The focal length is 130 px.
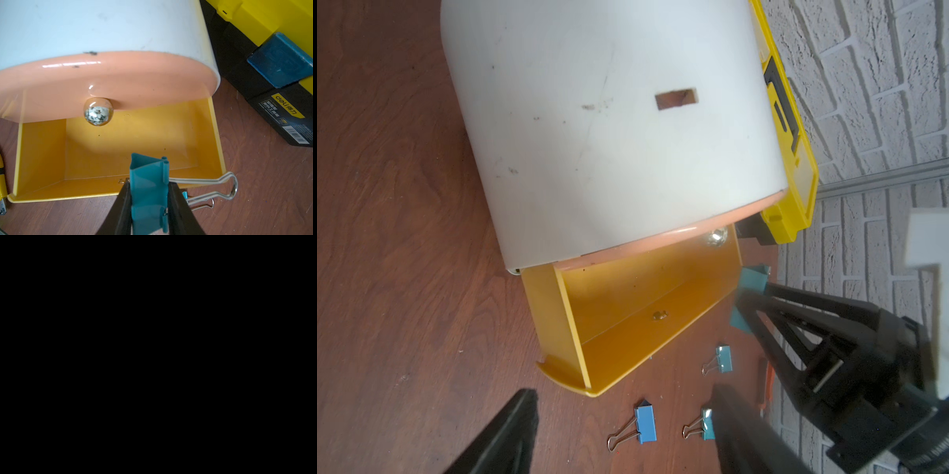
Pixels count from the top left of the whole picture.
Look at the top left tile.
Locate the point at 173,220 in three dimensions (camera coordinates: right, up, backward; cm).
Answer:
(0.9, -5.3, -7.5)

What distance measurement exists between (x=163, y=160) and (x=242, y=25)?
21.7cm

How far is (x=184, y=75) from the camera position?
0.082 m

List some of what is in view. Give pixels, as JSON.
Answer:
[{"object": "teal binder clip", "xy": [149, 178]}]

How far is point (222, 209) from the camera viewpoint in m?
0.291

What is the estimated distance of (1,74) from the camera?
2.39 inches

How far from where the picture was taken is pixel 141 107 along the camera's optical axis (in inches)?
4.79

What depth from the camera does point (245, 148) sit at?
30.9 centimetres

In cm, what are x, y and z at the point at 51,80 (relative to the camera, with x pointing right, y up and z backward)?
(-5.4, 1.8, -6.5)

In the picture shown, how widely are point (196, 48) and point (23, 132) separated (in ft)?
0.713

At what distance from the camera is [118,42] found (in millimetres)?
61

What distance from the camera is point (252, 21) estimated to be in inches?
7.01

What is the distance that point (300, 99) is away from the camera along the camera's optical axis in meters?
0.201

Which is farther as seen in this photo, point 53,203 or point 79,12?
point 53,203

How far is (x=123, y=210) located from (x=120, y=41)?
2.95 inches

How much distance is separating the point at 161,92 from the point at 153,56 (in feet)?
0.114

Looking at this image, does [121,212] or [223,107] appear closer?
[121,212]

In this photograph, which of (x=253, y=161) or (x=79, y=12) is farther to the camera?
(x=253, y=161)
